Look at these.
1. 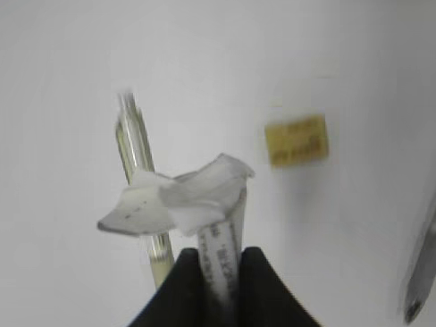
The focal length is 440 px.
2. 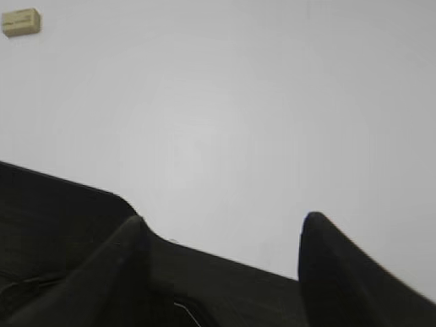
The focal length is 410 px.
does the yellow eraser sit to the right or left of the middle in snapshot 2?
Left.
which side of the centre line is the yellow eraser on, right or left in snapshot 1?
Right.
